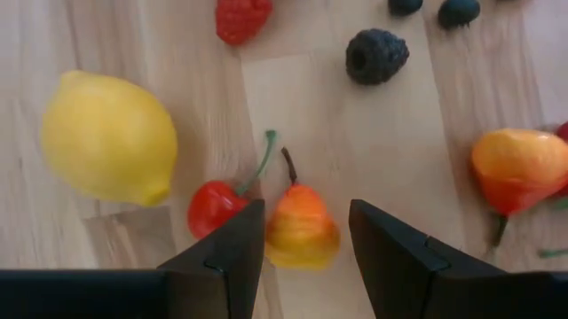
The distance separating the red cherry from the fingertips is 3.8 centimeters.
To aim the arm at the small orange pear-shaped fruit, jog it 0.5 centimeters to the left and 0.5 centimeters down.
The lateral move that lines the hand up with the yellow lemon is 6.8 centimeters to the left.
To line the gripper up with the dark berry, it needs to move 2.6 centimeters to the right.
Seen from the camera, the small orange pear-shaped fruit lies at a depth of 10.5 centimeters.
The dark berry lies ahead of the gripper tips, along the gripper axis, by 2.5 centimeters.
